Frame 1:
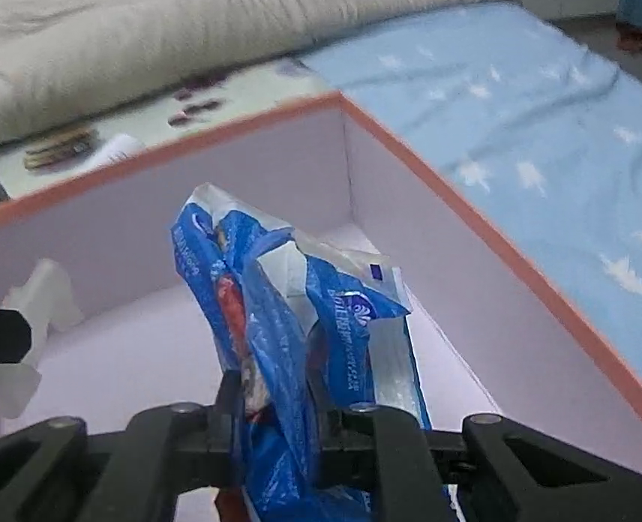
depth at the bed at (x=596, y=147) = 0.501 m
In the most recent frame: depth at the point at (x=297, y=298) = 0.137 m
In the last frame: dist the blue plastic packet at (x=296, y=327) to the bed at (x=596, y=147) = 0.484 m
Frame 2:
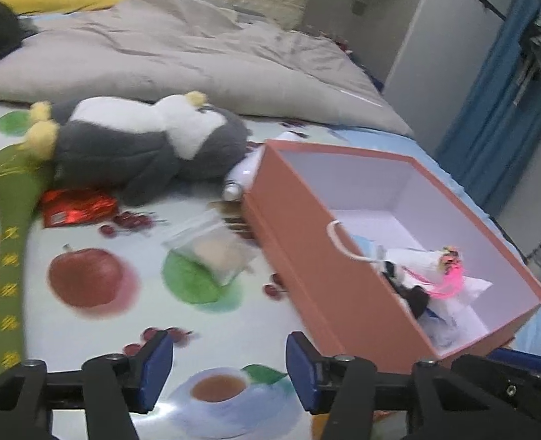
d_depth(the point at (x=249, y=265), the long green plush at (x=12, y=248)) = 0.148 m
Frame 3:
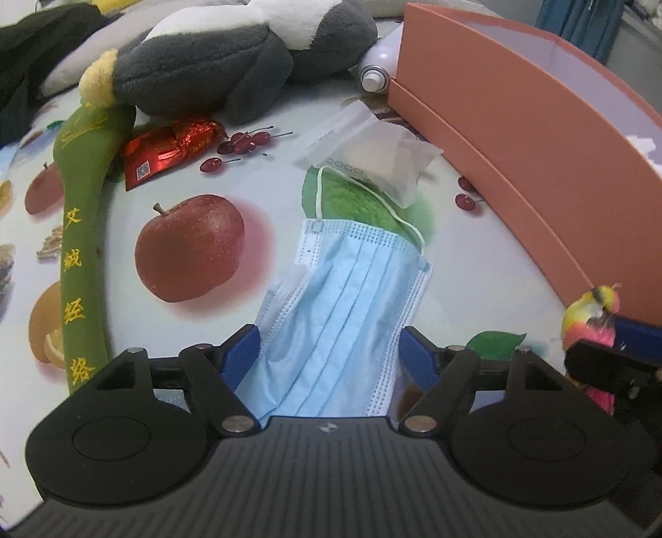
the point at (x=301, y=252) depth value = 0.197 m
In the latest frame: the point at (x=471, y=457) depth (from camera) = 0.046 m
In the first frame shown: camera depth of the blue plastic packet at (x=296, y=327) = 0.129 m
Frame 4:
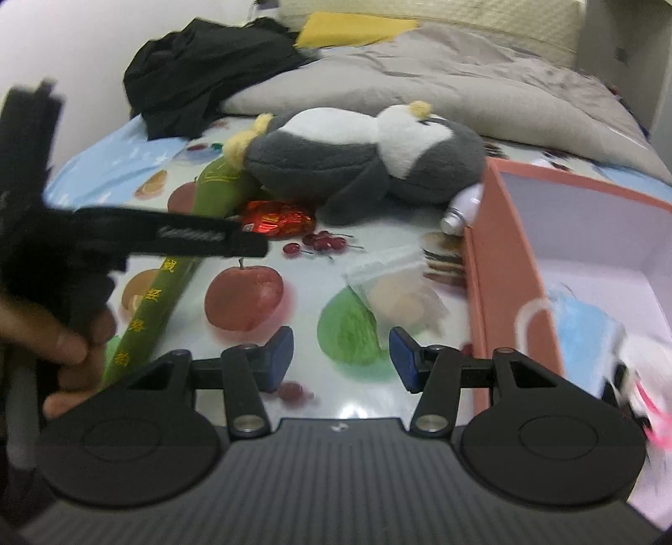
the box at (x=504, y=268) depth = 0.212 m
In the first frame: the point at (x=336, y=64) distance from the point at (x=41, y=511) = 0.658 m
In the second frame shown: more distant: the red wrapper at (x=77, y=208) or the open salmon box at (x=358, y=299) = the red wrapper
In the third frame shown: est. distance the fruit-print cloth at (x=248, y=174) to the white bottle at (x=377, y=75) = 0.172 m
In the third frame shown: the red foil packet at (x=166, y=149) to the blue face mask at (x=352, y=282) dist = 0.201 m
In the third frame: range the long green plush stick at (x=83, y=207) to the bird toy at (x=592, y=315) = 0.314 m
